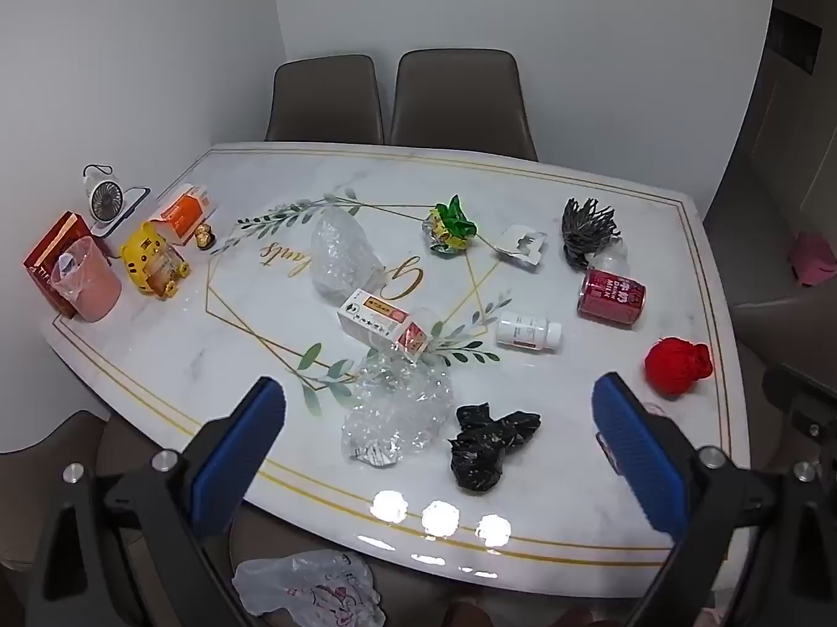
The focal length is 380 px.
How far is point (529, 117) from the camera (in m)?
1.229
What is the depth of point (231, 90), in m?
1.030
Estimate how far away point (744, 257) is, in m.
1.586
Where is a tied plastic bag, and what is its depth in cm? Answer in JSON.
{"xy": [344, 261], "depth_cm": 51.6}
